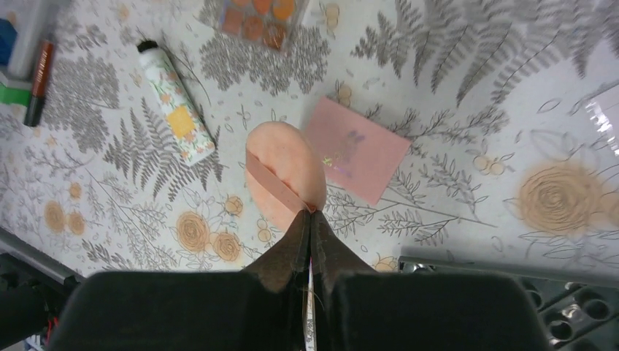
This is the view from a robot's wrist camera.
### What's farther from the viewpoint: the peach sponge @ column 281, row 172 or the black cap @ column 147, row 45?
The black cap.

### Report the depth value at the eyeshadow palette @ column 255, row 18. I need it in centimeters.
24.8 centimeters.

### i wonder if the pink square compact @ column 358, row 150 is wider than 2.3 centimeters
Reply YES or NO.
YES.

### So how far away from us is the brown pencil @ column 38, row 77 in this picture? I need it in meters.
0.349 meters.

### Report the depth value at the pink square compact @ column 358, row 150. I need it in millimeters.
224 millimeters.

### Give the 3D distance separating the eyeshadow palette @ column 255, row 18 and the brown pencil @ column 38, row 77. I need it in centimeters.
28.2 centimeters.

